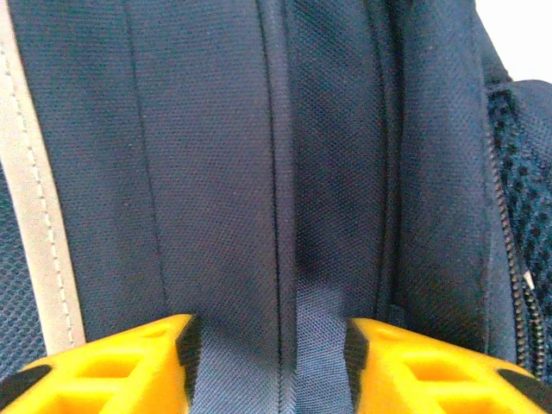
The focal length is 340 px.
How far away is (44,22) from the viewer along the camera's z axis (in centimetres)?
8.3

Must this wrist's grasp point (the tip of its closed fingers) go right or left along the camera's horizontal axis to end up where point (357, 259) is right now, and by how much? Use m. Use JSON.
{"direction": "right", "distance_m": 0.024}

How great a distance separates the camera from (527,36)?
12.4cm

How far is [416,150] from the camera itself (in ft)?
0.277

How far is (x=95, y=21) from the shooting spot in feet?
0.273

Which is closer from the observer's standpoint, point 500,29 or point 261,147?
point 261,147

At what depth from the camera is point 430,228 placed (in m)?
0.085

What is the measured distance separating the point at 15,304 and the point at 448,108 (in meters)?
0.135

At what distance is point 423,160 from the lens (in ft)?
0.273

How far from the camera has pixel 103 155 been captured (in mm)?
91

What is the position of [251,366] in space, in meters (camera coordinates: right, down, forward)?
(-0.006, 0.046, 0.099)

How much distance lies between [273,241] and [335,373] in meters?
0.049

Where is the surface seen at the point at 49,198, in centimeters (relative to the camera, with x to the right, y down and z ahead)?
(-6.2, -0.3, 9.4)

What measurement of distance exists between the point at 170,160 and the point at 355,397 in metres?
0.078

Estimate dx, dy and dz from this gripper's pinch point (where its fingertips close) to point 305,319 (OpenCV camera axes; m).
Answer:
(0.010, -0.001, 0.010)

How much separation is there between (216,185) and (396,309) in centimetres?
6.6

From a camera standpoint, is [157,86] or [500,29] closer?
[157,86]

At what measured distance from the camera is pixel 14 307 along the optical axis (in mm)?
107

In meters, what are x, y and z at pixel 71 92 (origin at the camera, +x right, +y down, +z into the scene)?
(-0.052, -0.030, 0.087)

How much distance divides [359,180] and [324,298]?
0.120 feet

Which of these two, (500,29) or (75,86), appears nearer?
(75,86)

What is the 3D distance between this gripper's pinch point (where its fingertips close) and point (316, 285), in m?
0.019

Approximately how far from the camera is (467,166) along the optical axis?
7.5cm

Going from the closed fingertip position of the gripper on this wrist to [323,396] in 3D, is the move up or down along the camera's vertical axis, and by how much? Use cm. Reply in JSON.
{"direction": "down", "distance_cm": 2.4}

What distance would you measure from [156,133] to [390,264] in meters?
0.075
